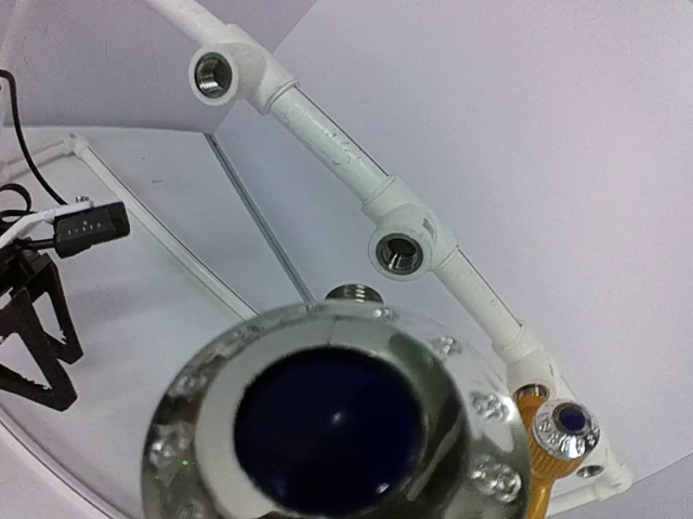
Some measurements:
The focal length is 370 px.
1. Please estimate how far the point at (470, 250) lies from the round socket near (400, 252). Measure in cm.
42.4 cm
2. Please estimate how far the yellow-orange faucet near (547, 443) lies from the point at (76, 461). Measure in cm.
44.1 cm
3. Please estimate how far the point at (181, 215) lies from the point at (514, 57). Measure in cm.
64.2 cm
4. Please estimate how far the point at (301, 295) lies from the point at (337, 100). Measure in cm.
39.6 cm
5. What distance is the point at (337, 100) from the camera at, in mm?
687 mm
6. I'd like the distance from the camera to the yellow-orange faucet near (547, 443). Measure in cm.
14.5 cm
